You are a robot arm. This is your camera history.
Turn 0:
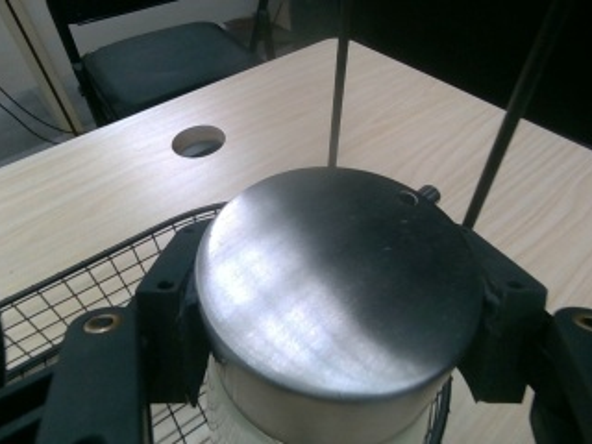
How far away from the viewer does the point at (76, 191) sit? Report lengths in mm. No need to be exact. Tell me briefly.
Approximately 328 millimeters.
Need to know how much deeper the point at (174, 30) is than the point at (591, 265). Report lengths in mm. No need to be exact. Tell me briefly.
Roughly 756 millimeters farther from the camera.
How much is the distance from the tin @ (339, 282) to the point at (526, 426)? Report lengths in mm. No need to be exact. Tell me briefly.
Best guess: 200 millimeters.
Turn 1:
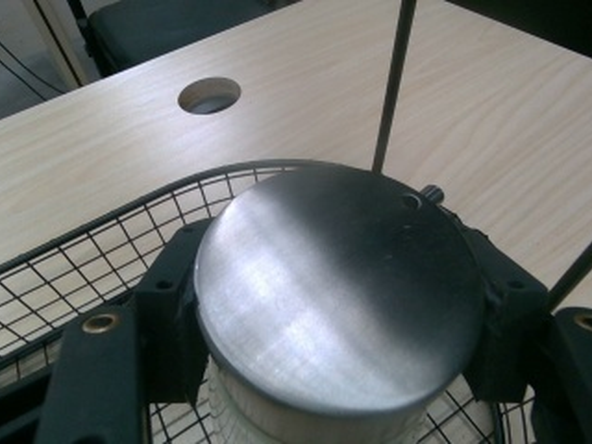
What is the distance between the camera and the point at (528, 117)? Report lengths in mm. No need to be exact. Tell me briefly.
The camera is 274 millimeters from the point at (528, 117).
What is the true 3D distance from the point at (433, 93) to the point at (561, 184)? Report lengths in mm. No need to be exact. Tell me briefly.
My estimate is 108 millimeters.
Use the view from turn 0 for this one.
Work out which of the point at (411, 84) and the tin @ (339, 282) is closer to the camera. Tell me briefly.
Looks like the tin @ (339, 282).
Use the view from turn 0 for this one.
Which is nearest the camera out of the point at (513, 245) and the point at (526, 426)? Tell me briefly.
The point at (526, 426), I think.
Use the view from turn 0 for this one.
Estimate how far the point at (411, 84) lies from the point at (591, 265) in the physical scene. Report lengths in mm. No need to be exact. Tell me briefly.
It's about 246 millimeters.
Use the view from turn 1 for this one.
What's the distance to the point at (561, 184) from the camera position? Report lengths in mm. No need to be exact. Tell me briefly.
236 millimeters.
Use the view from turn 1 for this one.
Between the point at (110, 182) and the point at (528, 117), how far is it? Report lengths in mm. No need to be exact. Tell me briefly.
Estimated: 281 millimeters.
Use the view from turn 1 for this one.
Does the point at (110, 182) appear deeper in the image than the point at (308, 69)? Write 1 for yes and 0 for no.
0
